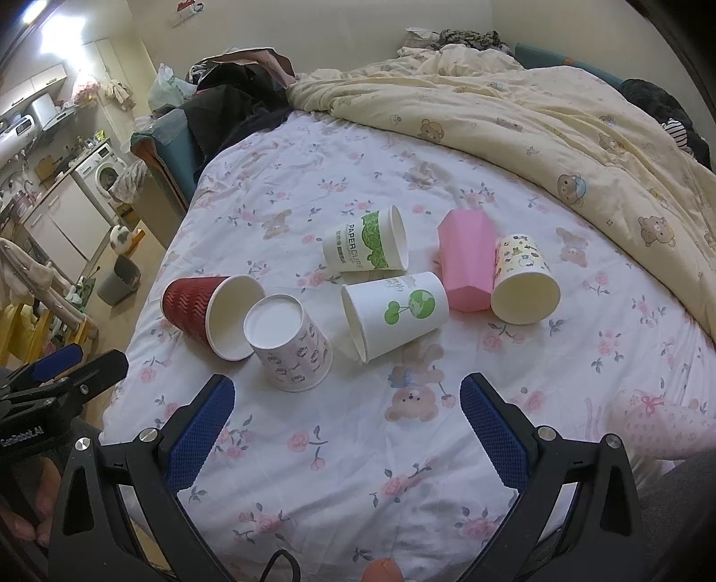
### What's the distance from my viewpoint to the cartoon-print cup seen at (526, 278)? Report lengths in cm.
Its depth is about 20.1 cm.

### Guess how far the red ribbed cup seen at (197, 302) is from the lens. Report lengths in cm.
It's 23.7 cm away.

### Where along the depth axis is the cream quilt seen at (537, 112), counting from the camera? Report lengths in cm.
39.8 cm, roughly.

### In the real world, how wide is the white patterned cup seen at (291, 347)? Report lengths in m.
Roughly 0.057 m.

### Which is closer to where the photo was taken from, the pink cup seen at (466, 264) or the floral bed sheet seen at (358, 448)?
Looks like the floral bed sheet.

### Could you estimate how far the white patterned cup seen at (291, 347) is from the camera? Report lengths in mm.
Estimated at 207 mm.

